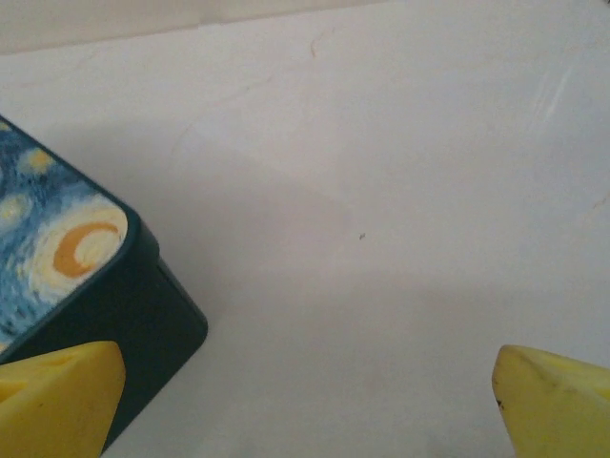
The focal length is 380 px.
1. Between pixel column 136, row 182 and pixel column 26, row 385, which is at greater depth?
Pixel column 136, row 182
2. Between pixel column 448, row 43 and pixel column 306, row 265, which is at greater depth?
Pixel column 448, row 43
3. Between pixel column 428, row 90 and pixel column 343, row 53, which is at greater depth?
Pixel column 343, row 53
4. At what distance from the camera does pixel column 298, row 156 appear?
23.6cm
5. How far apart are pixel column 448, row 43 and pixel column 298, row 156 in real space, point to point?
16.9cm
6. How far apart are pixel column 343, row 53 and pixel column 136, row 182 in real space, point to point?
19.2cm
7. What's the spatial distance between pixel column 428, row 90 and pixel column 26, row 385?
27.1cm
